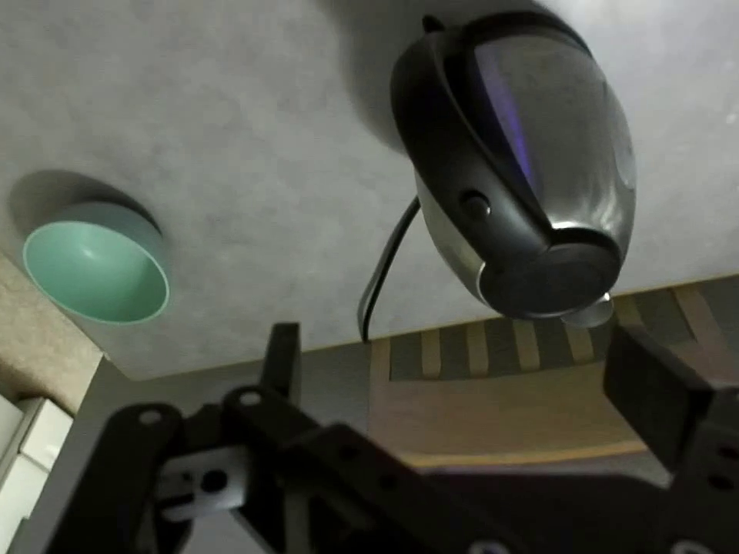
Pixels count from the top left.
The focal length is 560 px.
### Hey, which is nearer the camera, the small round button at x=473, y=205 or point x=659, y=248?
the small round button at x=473, y=205

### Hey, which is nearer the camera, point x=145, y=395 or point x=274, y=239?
point x=274, y=239

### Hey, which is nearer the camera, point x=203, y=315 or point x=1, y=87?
point x=1, y=87

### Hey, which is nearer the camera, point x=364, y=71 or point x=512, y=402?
point x=364, y=71

